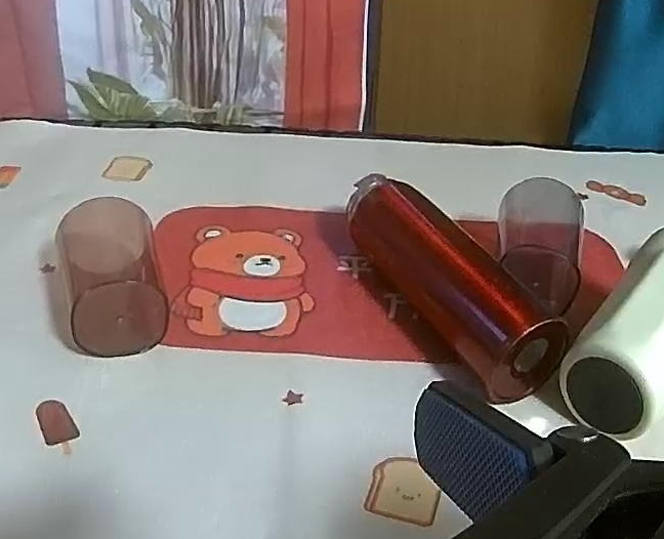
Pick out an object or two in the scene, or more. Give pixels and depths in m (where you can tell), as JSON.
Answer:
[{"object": "bear-print cloth", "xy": [262, 466], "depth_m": 0.413}, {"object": "brown see-through cup", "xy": [109, 277]}, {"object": "smoky see-through cup", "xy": [541, 246]}, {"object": "cream bottle", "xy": [657, 333], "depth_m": 0.421}, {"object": "red metallic bottle", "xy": [457, 287], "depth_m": 0.485}]

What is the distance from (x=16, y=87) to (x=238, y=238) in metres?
0.484

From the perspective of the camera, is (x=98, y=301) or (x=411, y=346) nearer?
(x=98, y=301)

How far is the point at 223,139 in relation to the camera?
2.412ft

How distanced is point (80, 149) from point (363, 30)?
404 mm

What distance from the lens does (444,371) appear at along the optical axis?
19.26 inches

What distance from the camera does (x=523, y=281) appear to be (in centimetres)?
50.8

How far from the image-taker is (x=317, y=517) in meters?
0.389

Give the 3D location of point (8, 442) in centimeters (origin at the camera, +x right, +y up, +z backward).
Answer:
(-18.0, -10.2, -40.3)

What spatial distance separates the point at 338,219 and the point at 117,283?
0.769 feet

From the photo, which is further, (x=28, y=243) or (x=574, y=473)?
(x=28, y=243)

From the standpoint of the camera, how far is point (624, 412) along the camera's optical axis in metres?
0.424

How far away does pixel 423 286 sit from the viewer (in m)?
0.505

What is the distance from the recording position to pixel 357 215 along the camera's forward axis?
56.5cm

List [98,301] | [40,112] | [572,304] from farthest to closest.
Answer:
1. [40,112]
2. [572,304]
3. [98,301]

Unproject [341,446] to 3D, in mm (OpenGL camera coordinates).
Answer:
(8, -100, -431)

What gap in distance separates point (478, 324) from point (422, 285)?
0.186 ft

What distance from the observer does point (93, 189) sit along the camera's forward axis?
64.4 centimetres
